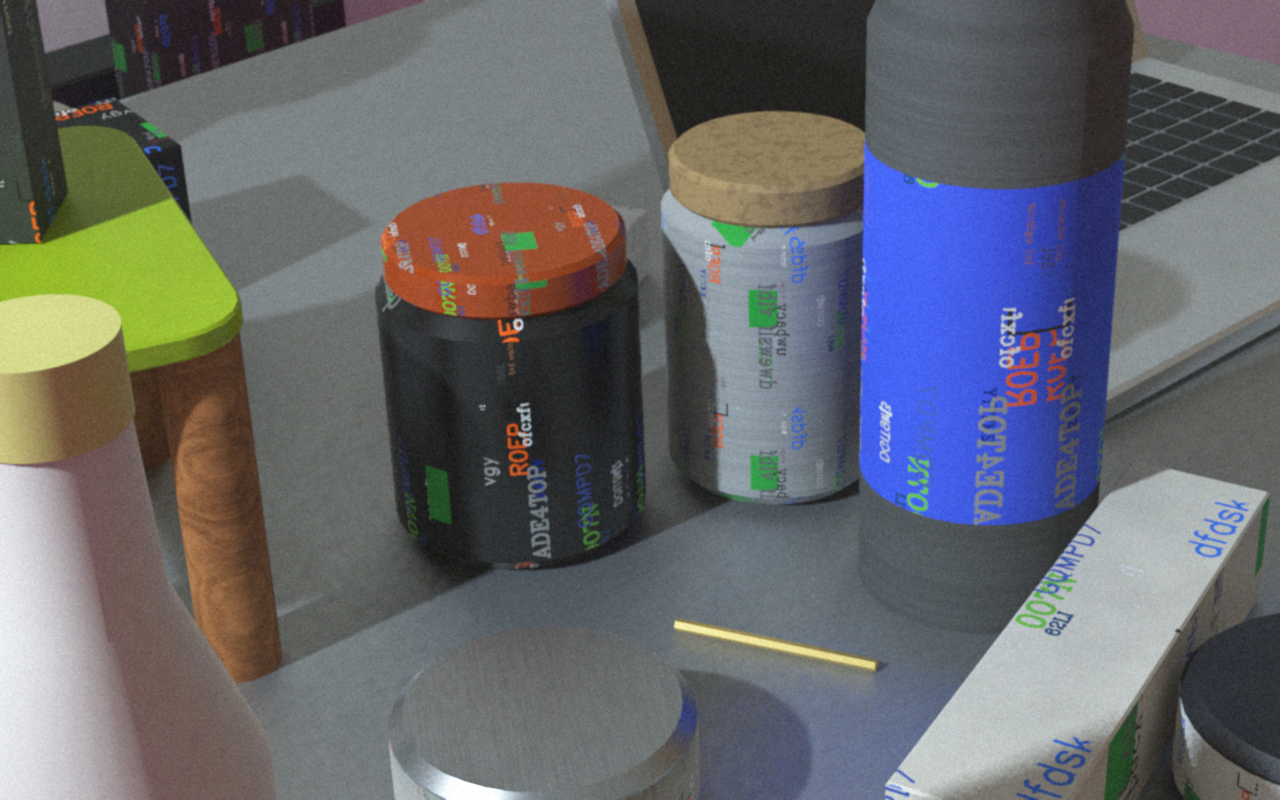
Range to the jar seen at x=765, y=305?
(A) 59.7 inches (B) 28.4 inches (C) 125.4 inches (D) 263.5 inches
B
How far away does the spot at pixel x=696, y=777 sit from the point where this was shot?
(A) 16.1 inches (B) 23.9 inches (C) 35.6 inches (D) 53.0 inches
B
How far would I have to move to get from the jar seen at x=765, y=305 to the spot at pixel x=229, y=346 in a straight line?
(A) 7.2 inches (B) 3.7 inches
A
